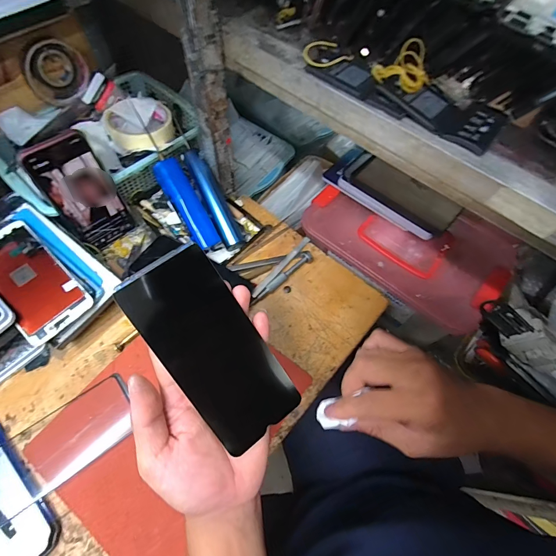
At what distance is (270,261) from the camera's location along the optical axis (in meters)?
0.472

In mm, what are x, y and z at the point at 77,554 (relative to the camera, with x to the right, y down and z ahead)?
(-192, 264, 313)

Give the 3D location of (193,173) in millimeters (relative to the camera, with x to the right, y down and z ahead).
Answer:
(-120, -148, 464)

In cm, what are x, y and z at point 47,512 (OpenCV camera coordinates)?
(-22.8, 23.3, 32.5)

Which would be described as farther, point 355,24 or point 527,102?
point 355,24

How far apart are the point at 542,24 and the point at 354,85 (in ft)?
0.426

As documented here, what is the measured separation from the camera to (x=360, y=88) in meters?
0.287

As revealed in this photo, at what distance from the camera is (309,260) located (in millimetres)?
475

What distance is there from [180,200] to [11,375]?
0.291 meters

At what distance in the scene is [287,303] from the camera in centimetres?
44.7

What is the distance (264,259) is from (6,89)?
416mm

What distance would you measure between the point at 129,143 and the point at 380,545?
56.4 centimetres

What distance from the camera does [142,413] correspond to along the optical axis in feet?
0.739

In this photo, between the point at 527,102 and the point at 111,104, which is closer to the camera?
the point at 527,102

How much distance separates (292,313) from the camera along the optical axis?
439mm

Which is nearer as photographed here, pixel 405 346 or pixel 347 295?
pixel 405 346

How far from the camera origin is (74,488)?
1.102ft

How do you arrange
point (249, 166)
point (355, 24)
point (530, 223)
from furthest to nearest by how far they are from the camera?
point (249, 166), point (355, 24), point (530, 223)

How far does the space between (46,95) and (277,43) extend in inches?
14.12

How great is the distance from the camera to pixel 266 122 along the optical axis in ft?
2.369

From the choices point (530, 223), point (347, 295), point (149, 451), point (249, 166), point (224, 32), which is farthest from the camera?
point (249, 166)

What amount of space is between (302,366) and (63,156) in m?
0.372

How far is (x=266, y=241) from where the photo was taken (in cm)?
49.0
